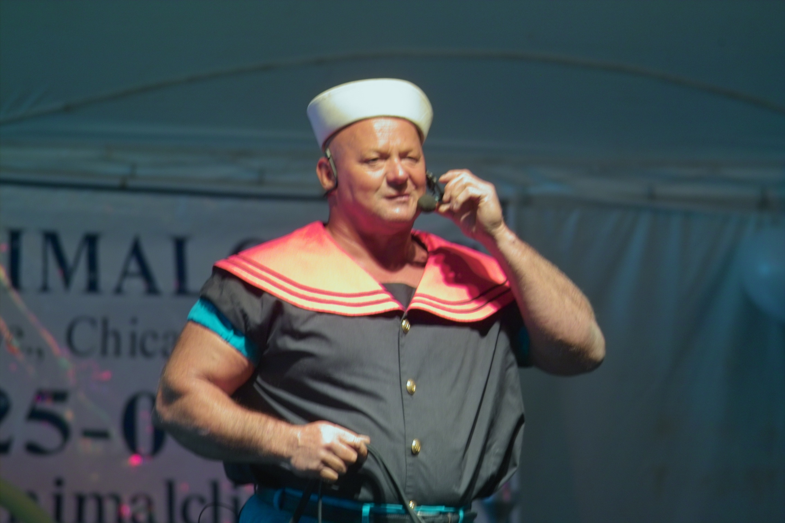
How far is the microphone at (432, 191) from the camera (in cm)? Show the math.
Edge pixels: (432, 173), (421, 211)
Physical size parallel to the image plane ≈ 6.8 cm
Size in pixels = √((432 - 421)² + (211 - 173)²) = 40 px
Focal length ≈ 3890 px
Depth = focal length · physical size / size in pixels = 3890 · 6.8 / 40 = 661.3 cm
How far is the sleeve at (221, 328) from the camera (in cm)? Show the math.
Edge pixels: (191, 308), (259, 353)
Physical size parallel to the image plane ≈ 14.0 cm
Size in pixels = √((259 - 191)² + (353 - 308)²) = 82 px
Depth = focal length · physical size / size in pixels = 3890 · 14.0 / 82 = 664.1 cm
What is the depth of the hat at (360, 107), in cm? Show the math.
Edge pixels: (307, 115), (432, 107)
Physical size parallel to the image plane ≈ 21.7 cm
Size in pixels = √((432 - 307)² + (115 - 107)²) = 125 px
Depth = focal length · physical size / size in pixels = 3890 · 21.7 / 125 = 675.3 cm
